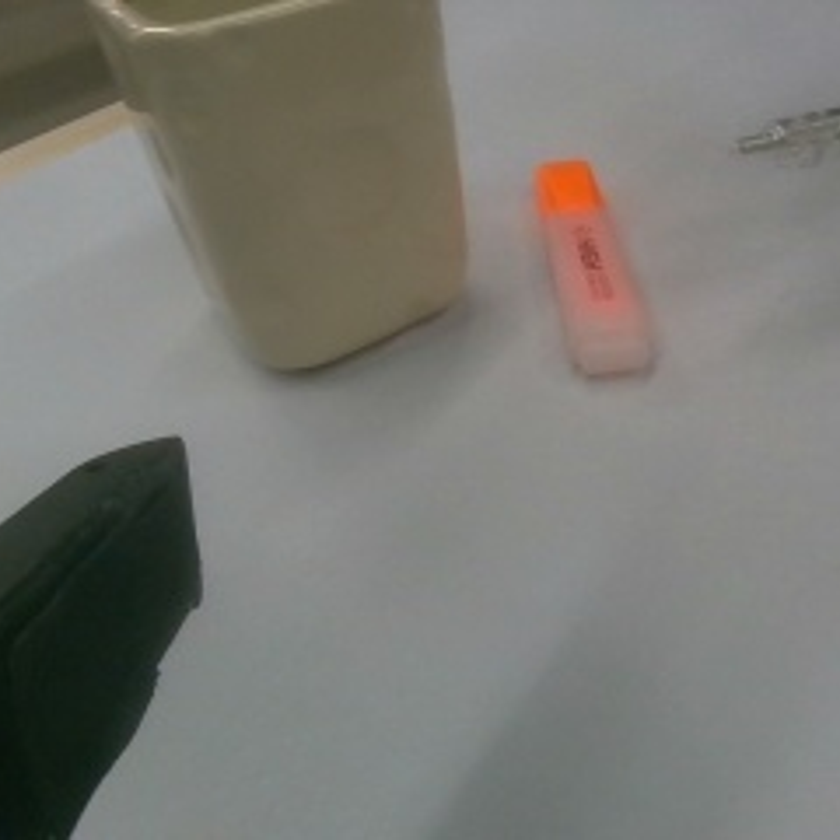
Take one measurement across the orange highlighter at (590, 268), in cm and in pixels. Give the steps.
Physical span ≈ 2.3 cm
Endpoints: (556, 275), (625, 261)
Span in the image = √((625 − 556)² + (275 − 261)²) = 70 px
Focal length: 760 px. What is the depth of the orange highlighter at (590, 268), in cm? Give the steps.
Distance = focal length × physical span / span in the image = 760 × 2.3 / 70 = 25.0 cm
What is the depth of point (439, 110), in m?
0.213
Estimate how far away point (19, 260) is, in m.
0.320
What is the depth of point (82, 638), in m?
0.067
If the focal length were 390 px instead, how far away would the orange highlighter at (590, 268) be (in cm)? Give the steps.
Distance = focal length × physical span / span in the image = 390 × 2.3 / 70 = 12.8 cm
